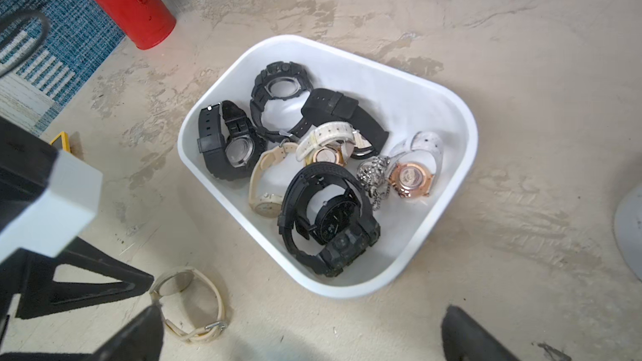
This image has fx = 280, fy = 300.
To end up at the cream watch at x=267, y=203, should the white storage box at x=410, y=105 be nudged left or right?
Left
Which way in the image, up or down, should the robot move the white storage box at x=410, y=105 to put it at the cream watch?
Down
